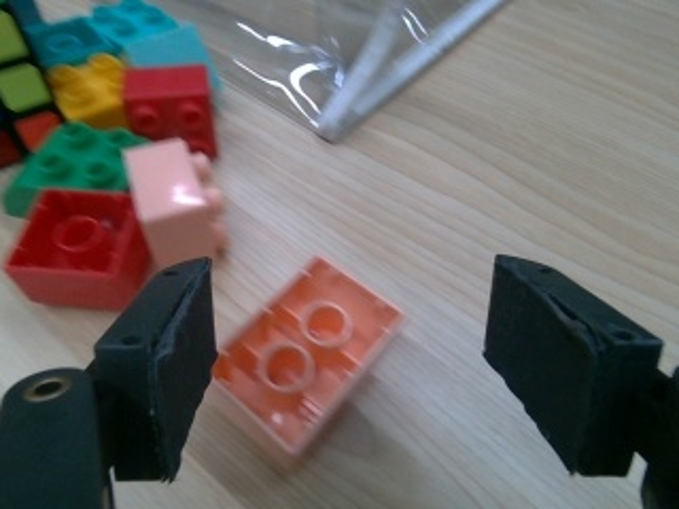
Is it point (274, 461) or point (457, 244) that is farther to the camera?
point (457, 244)

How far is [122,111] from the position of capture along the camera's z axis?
0.17 m

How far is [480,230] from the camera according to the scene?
180mm

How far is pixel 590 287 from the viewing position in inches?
6.65

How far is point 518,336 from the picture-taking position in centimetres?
8.9

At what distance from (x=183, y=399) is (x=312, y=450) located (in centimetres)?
6.2

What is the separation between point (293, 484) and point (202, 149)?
12.4cm

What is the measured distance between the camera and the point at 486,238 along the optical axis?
0.18 metres

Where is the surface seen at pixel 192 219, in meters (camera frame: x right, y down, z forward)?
(-0.044, -0.010, 0.135)

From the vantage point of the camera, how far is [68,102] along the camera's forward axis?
0.556ft

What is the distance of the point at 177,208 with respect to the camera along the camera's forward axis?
13.1cm

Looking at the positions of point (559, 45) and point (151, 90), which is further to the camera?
point (559, 45)

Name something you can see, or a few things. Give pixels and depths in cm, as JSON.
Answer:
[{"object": "orange brick", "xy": [308, 355], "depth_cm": 11.8}]

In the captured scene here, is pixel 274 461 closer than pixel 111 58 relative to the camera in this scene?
Yes

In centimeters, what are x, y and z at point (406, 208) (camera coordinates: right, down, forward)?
(2.6, -1.8, 18.3)

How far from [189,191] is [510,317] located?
9.4cm

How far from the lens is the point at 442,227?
179mm
